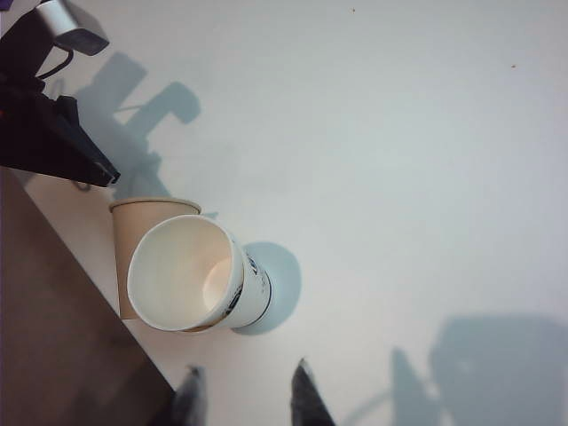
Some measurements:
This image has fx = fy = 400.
Question: How far is the spot at pixel [121, 324] away from the white cups at [192, 271]?
Answer: 1.03 metres

Question: How far is the spot at pixel [390, 403] away from the spot at pixel [489, 225]?
Answer: 0.15 metres

Question: How far is the spot at pixel [552, 161] away from the spot at pixel [42, 278]?
Answer: 1.50 metres

Question: How far is the spot at pixel [81, 389] away from the spot at pixel [319, 383]?
Answer: 1.15 metres

